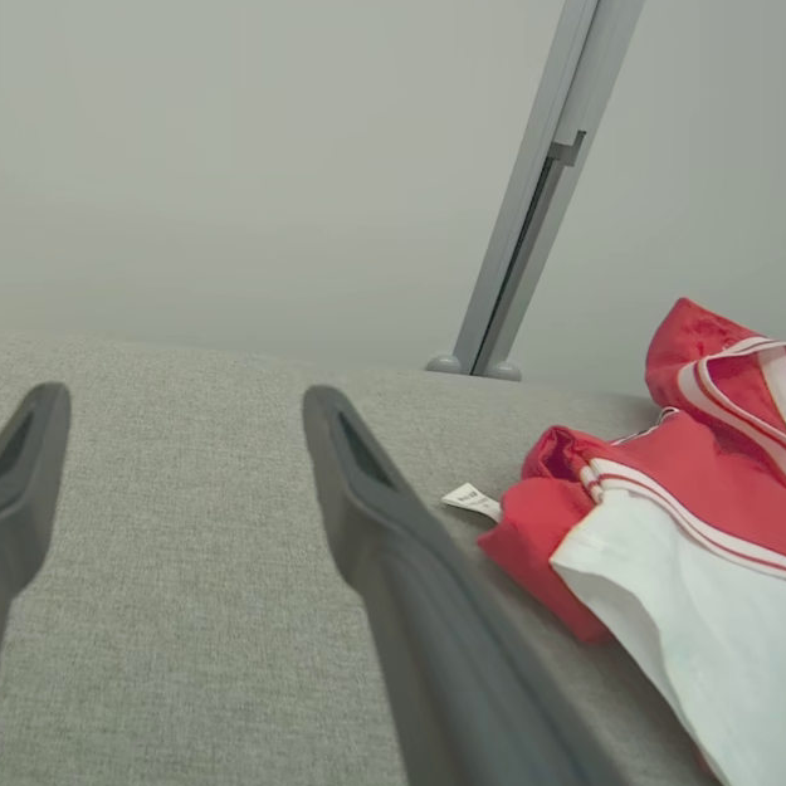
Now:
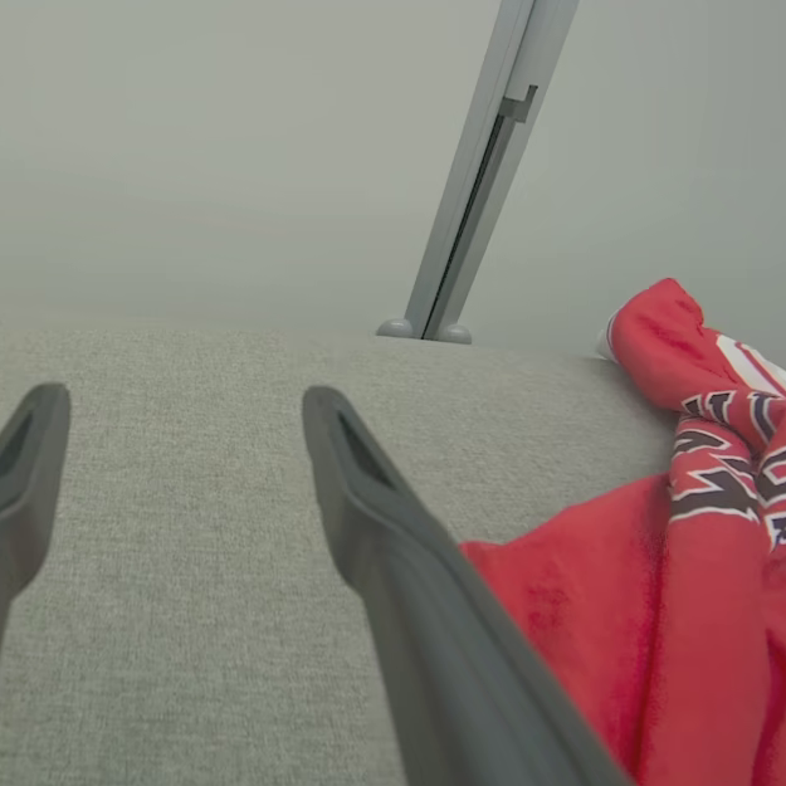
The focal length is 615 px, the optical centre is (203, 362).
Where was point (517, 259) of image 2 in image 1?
[566, 298]
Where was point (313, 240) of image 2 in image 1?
[363, 278]
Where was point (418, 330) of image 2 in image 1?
[467, 366]
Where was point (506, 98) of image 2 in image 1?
[554, 143]
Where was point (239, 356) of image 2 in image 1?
[298, 387]
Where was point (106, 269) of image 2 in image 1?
[162, 303]
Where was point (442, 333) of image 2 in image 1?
[491, 370]
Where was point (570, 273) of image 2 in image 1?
[619, 313]
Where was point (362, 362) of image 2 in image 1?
[415, 396]
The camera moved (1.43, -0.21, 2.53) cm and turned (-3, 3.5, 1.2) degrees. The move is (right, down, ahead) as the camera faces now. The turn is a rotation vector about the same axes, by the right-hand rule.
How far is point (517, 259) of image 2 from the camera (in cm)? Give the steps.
Same point in image 1: (566, 298)
Lens distortion: small
Corrected for the turn = (566, 298) rotated by (3, -3.5, -1.2) degrees = (518, 261)
Parallax in y = 261 - 259 = 2 px, too small to triangulate
Depth: about 67.1 cm
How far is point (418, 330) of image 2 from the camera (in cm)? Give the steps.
Same point in image 1: (467, 366)
Lens distortion: small
Corrected for the turn = (467, 366) rotated by (3, -3.5, -1.2) degrees = (424, 329)
Parallax in x = 424 - 418 = 6 px, too small to triangulate
Depth: about 72.6 cm
